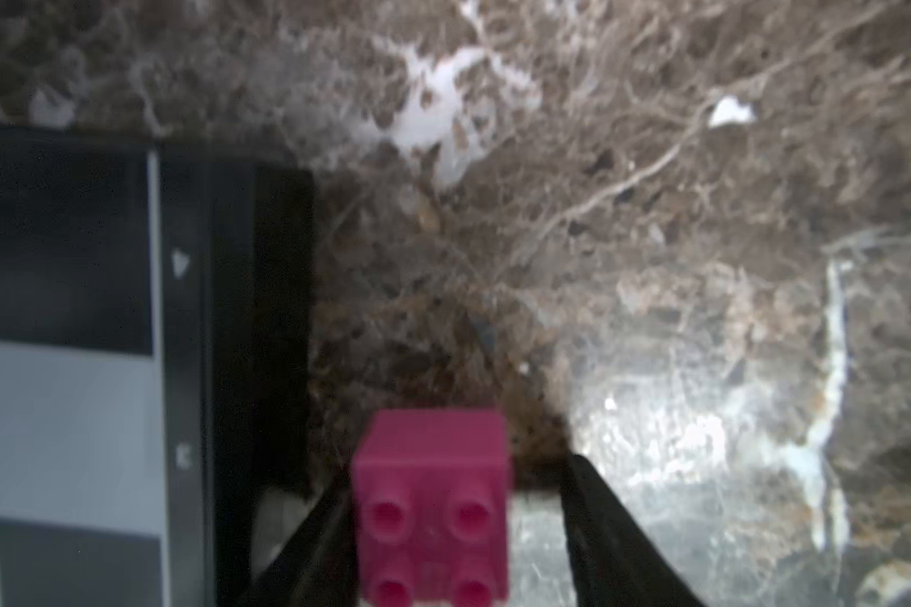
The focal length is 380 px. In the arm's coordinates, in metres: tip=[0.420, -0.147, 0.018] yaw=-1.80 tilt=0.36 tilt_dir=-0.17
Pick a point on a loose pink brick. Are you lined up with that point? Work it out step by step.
Loose pink brick: at (434, 506)
Where the gripper would land: (460, 472)
Offset right in the image ≈ -0.004 m
Offset up in the image ≈ 0.005 m (measured in the arm's xy plane; from this camera angle, the point appears below the landing spot)
Image right, in the arm's axes = (cos(yaw), sin(yaw)) = (cos(-1.80), sin(-1.80)) = (-0.227, -0.974)
Image up, in the arm's axes = (-sin(yaw), cos(yaw)) = (0.974, -0.227)
Move = offset right × image right + offset up × image up = -0.004 × (-0.227, -0.974) + 0.005 × (0.974, -0.227) = (0.006, 0.003) m
New position = tip + move = (0.420, -0.147) + (0.006, 0.003) = (0.426, -0.144) m
Length of the move = √(0.006² + 0.003²) = 0.007 m
Lined up (within 0.02 m)? 0.007 < 0.02, so yes
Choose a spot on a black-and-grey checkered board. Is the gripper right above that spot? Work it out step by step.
Black-and-grey checkered board: at (42, 339)
Where the gripper would land: (460, 472)
Offset right in the image ≈ -0.070 m
Offset up in the image ≈ 0.041 m
Image right, in the arm's axes = (cos(yaw), sin(yaw)) = (cos(-1.80), sin(-1.80)) = (-0.227, -0.974)
Image up, in the arm's axes = (-sin(yaw), cos(yaw)) = (0.974, -0.227)
Move = offset right × image right + offset up × image up = -0.070 × (-0.227, -0.974) + 0.041 × (0.974, -0.227) = (0.056, 0.059) m
New position = tip + move = (0.420, -0.147) + (0.056, 0.059) = (0.476, -0.088) m
Length of the move = √(0.056² + 0.059²) = 0.081 m
Lined up (within 0.02 m)? 0.081 ≥ 0.02, so no
